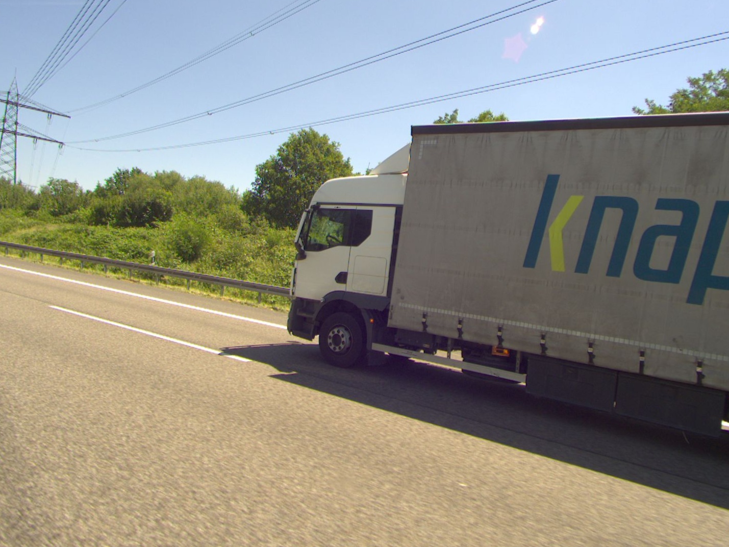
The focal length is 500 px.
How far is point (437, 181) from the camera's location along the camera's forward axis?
7572mm

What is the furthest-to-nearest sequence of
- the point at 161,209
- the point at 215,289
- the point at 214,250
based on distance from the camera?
1. the point at 161,209
2. the point at 214,250
3. the point at 215,289

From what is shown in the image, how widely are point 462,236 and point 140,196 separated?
38128 millimetres

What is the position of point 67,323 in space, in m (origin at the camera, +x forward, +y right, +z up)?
(9.28, -5.32, -0.87)

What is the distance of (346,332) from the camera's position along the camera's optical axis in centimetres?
831

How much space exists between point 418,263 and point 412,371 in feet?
5.09

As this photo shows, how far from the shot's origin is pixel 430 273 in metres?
7.42

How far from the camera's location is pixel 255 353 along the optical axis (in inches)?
337

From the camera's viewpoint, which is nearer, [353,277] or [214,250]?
[353,277]

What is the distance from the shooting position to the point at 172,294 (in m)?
18.6

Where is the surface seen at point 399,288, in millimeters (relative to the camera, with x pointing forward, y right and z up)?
(7670, 538, -218)

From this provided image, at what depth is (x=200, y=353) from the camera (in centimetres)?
795

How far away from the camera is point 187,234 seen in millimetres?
26153

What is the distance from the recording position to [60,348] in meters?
7.10

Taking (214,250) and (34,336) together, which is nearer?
(34,336)

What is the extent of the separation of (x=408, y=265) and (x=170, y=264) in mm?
19517

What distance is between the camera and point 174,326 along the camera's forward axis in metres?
10.6

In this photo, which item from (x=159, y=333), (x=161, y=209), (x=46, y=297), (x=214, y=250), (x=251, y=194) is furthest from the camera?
(x=251, y=194)

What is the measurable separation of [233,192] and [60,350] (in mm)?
69909

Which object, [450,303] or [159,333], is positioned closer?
[450,303]

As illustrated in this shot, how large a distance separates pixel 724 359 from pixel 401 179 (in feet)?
15.9

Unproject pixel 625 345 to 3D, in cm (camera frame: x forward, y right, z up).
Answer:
(573, 305, -81)

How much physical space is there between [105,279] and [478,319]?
1959 centimetres
